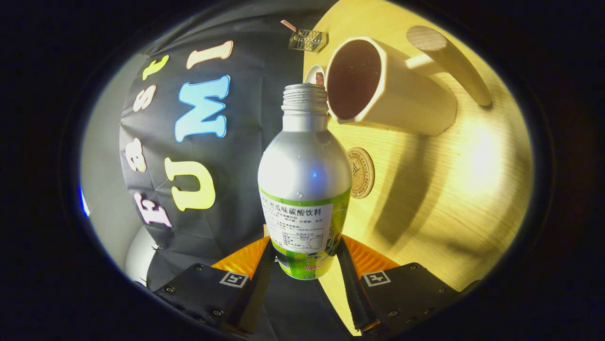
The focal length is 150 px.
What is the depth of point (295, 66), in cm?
54.2
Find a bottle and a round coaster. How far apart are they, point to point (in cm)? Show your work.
Bottle: at (305, 180), depth ~ 7.6 cm
Round coaster: at (363, 173), depth ~ 22.9 cm
Offset across the image ~ 8.8 cm
Depth offset = 22.9 - 7.6 = 15.3 cm
Straight-line distance = sqrt(offset across the image**2 + depth offset**2) = sqrt(8.8**2 + 15.3**2) = 17.7 cm
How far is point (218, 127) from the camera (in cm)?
56.9
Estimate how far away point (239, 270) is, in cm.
7.7
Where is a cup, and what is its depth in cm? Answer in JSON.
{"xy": [387, 87], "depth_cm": 5.7}
